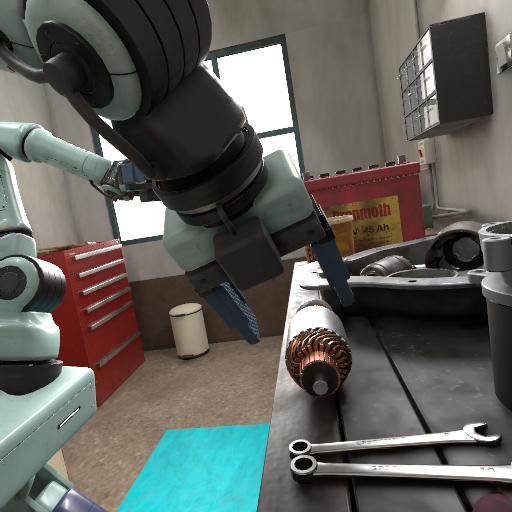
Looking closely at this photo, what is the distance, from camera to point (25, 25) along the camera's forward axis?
17.0 cm

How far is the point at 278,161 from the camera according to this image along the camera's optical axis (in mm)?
242

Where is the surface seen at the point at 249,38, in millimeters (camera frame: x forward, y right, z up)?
(2751, -47, 1559)

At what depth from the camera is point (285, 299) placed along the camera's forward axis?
3.005m

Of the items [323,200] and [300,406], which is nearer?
[300,406]

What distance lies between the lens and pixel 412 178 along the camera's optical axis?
759mm

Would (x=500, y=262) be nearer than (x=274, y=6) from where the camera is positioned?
Yes

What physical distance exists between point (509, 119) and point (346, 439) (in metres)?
1.203

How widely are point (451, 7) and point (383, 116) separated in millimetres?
1286

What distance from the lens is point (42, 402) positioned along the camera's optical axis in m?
0.614

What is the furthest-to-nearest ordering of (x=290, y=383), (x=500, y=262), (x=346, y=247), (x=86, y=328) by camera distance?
(x=86, y=328) > (x=346, y=247) > (x=290, y=383) > (x=500, y=262)

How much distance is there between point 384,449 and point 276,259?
136 millimetres

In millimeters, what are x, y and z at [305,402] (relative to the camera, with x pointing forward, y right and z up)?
(312, 40, -119)

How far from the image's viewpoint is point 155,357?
119.41 inches

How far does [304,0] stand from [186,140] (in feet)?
9.968

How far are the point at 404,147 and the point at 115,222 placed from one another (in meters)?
2.213

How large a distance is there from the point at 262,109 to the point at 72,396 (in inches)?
102.61

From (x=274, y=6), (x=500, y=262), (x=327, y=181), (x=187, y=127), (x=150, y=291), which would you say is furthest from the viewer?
(x=150, y=291)

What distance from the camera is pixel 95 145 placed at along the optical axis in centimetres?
303.0

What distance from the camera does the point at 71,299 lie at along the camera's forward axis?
2251 mm

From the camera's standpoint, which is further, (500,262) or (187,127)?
(500,262)

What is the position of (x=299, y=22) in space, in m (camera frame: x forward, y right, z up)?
(2.694, 0.305, 1.639)

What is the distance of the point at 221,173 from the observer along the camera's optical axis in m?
0.202
